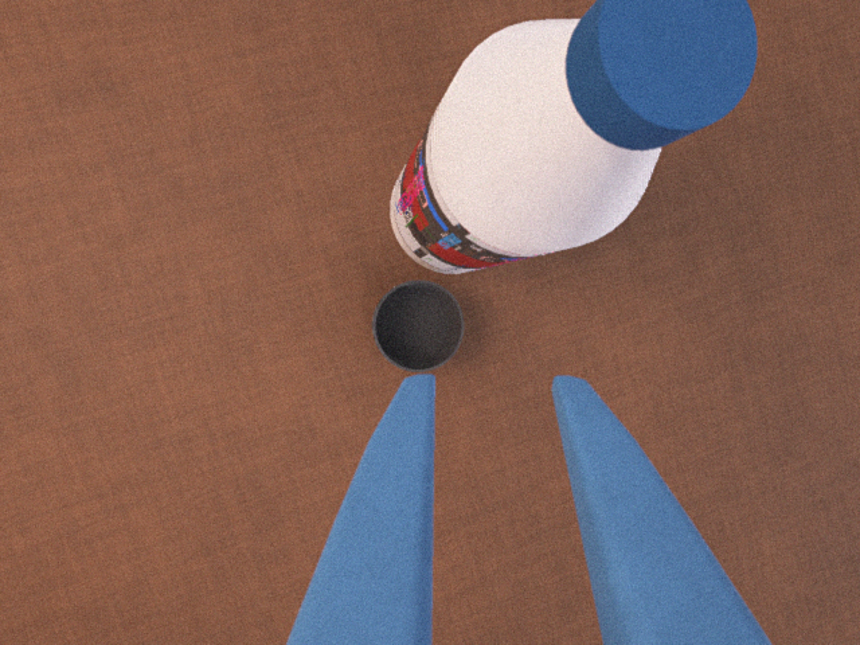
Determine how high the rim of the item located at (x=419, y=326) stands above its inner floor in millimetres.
about 22 mm

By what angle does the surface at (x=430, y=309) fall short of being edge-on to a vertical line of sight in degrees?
about 90°

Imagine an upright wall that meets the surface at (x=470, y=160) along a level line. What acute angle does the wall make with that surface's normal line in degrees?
about 64°

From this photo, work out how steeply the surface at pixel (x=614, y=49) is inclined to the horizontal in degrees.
about 0°

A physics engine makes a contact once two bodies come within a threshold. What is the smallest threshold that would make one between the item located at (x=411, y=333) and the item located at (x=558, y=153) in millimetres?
about 8 mm

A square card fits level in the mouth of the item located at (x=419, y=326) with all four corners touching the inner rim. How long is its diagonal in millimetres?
about 38 mm

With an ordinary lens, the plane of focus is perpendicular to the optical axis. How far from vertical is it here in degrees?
about 79°

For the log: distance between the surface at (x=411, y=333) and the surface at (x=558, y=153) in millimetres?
about 154 mm

